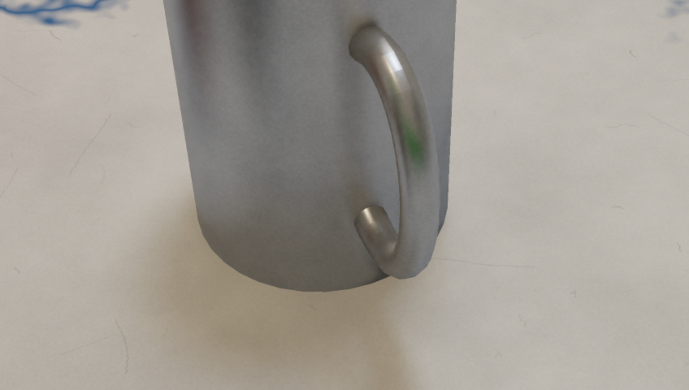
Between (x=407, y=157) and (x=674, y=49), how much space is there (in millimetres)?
194

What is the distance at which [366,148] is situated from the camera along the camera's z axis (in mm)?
314

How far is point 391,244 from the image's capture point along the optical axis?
31.6cm

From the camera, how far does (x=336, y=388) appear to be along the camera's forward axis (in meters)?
0.322

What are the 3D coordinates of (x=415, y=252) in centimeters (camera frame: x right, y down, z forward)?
(1.8, 1.4, 29.4)

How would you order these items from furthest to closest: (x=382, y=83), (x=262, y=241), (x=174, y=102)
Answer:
(x=174, y=102), (x=262, y=241), (x=382, y=83)

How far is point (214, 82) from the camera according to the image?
306mm

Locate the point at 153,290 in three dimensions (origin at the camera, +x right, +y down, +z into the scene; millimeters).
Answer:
(-57, 29, 351)

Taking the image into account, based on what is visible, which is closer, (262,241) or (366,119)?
(366,119)

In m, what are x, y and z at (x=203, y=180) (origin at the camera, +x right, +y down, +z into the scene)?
(-0.041, -0.004, 0.342)

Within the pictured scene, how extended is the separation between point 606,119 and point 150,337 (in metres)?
0.173

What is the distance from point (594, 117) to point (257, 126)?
14.5 cm

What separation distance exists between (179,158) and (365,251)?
0.087 m

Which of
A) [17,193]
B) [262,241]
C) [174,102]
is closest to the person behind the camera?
[262,241]

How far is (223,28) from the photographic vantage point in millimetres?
291

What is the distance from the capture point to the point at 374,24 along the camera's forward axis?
11.34 inches

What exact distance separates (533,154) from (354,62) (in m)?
0.116

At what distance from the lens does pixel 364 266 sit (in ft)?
1.130

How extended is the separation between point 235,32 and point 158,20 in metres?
0.173

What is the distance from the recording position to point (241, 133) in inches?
12.30

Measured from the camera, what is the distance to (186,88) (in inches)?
12.62

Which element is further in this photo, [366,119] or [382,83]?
[366,119]
